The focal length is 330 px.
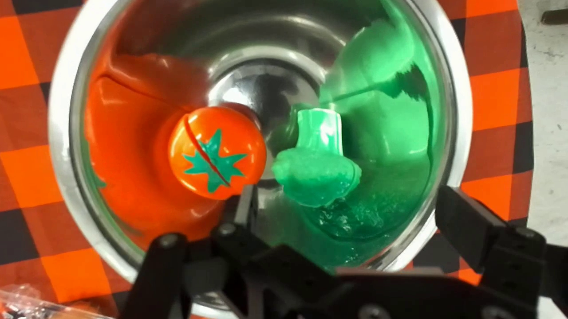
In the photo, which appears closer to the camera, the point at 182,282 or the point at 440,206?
the point at 182,282

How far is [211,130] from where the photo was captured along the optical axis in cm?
20.1

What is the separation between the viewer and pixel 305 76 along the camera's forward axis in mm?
222

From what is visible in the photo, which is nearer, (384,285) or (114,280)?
(384,285)

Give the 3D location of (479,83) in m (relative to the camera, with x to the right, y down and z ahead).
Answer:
(0.142, -0.056, 0.237)

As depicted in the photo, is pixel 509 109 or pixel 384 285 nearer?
pixel 384 285

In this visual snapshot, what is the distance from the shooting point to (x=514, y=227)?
0.390 ft

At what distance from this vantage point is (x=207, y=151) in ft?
0.669

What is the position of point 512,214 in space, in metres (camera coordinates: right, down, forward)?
(0.189, 0.044, 0.270)

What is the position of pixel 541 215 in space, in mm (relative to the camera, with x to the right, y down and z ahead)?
(931, 201, 1185)

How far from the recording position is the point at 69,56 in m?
0.132

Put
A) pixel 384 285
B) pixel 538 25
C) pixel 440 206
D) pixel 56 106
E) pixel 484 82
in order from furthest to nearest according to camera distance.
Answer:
1. pixel 538 25
2. pixel 484 82
3. pixel 440 206
4. pixel 56 106
5. pixel 384 285

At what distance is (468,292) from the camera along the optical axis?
0.087 metres

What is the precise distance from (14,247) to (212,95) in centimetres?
18.6

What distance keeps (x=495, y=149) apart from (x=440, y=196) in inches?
5.21

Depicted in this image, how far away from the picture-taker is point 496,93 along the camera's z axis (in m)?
0.241

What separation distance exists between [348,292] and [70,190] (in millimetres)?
126

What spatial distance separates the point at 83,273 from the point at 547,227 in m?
1.478

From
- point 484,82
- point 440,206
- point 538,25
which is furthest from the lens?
point 538,25

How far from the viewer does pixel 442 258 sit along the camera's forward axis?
27.8 centimetres

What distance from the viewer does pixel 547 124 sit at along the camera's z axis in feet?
3.556

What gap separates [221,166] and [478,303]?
6.28 inches

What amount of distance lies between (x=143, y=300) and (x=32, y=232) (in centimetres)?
21.4
